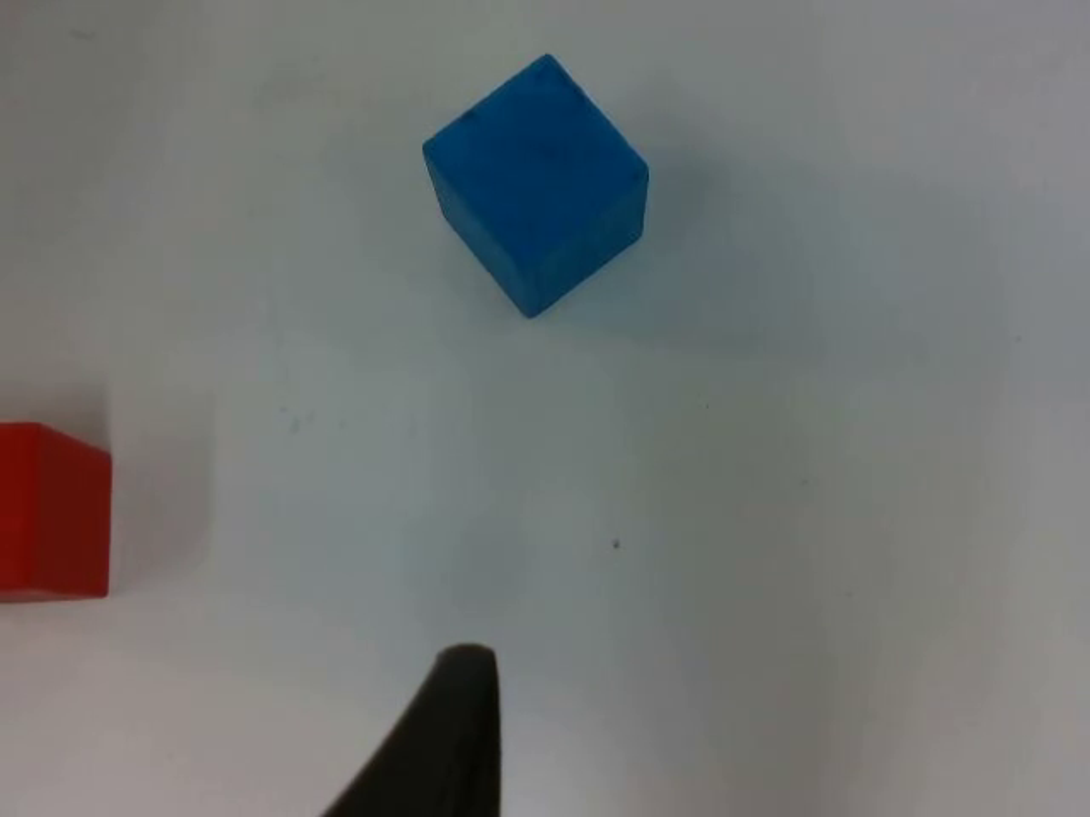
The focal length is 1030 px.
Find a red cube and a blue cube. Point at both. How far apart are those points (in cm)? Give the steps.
Red cube: pixel (50, 511), depth ≈ 30.0 cm
Blue cube: pixel (537, 186), depth ≈ 30.6 cm
Gap in the image plane ≈ 16.9 cm
Depth gap = 30.6 - 30.0 = 0.6 cm
Straight-line distance = √(gap in the image plane² + depth gap²) = √(16.9² + 0.6²) = 16.9 cm
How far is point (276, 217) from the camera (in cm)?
36.4
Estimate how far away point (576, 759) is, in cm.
31.8
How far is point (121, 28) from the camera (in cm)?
38.4
